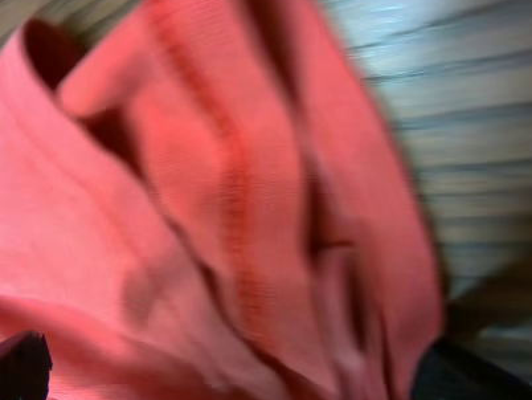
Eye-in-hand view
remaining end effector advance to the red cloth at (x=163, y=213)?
Approximately 0.022 m

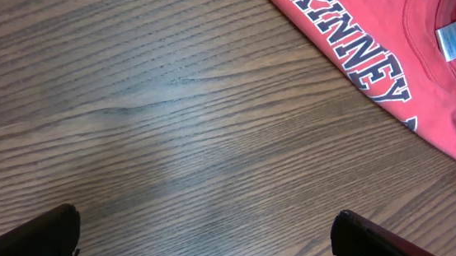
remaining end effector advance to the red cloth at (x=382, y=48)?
Approximately 0.182 m

